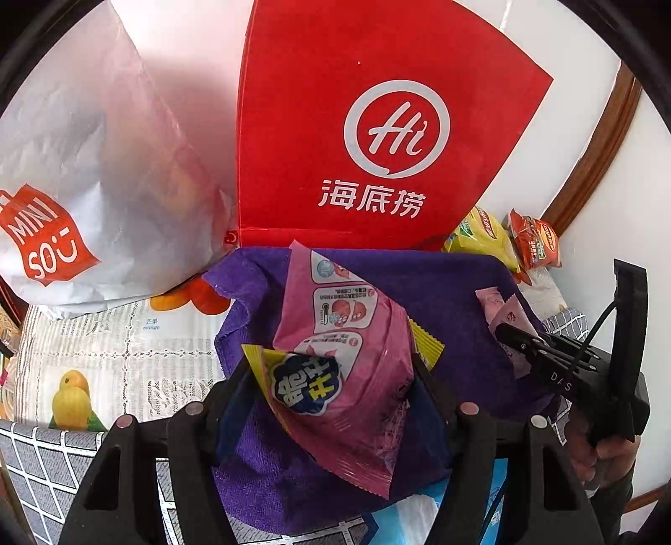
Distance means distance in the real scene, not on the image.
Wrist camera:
Operator: How far from pixel (395,175) is pixel (348,99)?
Robot: 7.6 cm
Operator: Which object has the greater depth, pixel (328,320) or pixel (395,175)?
Robot: pixel (395,175)
Operator: Please determine how far apart pixel (189,123) and pixel (412,209) are.
Robot: 24.2 cm
Operator: depth of pixel (412,209)
Robot: 22.1 cm
